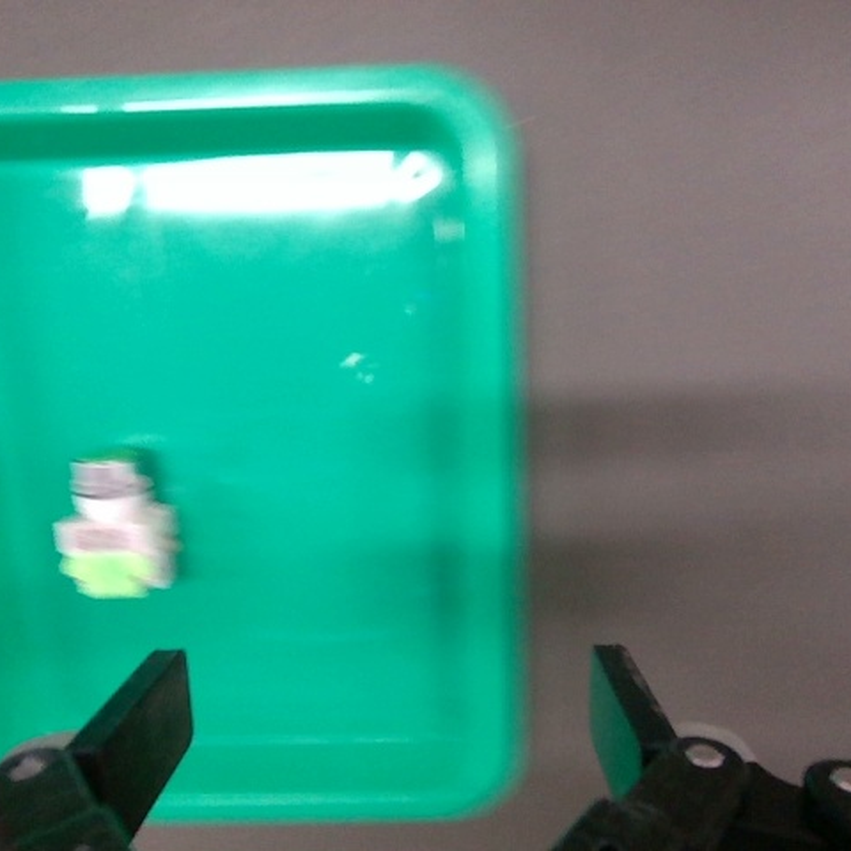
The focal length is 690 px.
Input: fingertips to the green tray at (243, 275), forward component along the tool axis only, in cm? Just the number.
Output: 15.5
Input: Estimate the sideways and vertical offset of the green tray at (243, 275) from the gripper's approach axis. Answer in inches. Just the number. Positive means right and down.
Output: -3.0, -4.7
